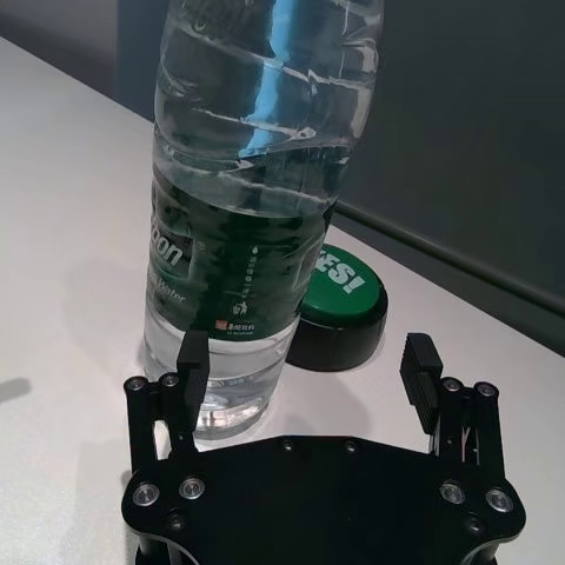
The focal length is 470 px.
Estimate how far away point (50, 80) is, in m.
0.47
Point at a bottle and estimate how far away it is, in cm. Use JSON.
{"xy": [266, 81], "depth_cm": 11.1}
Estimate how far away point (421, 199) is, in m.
0.75
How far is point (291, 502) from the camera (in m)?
0.10
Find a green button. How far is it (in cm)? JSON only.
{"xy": [345, 287], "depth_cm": 25.6}
